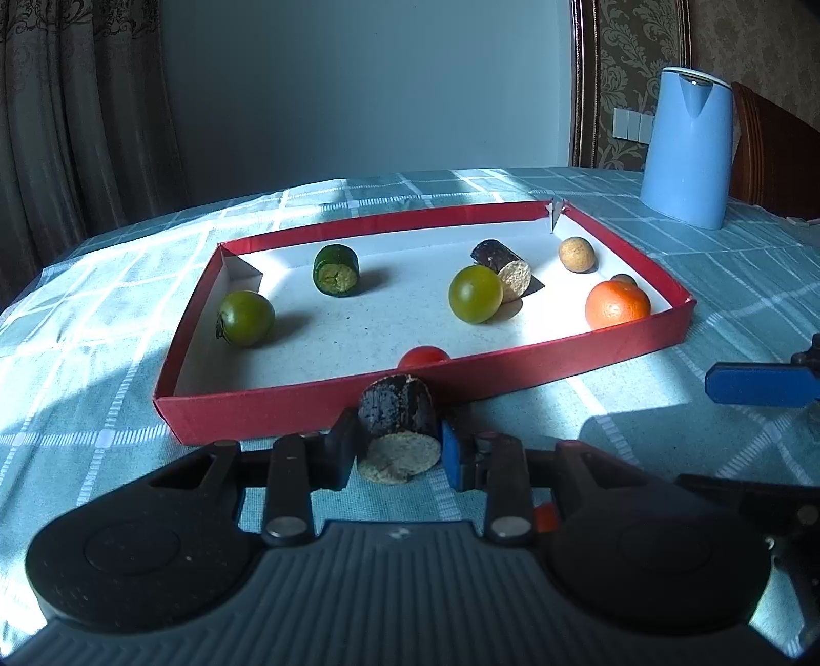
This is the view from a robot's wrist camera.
Planning a pinch grasp: is the green tomato at pixel (476,290) narrower than the 2 inches finger gap? yes
